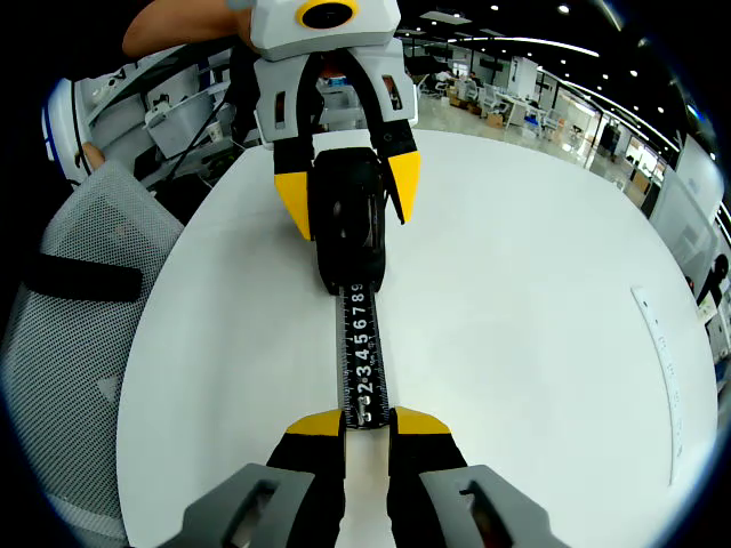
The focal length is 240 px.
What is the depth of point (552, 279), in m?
0.176
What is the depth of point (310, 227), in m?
0.150
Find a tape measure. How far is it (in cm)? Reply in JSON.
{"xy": [367, 408], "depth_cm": 11.6}
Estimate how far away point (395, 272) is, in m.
0.184
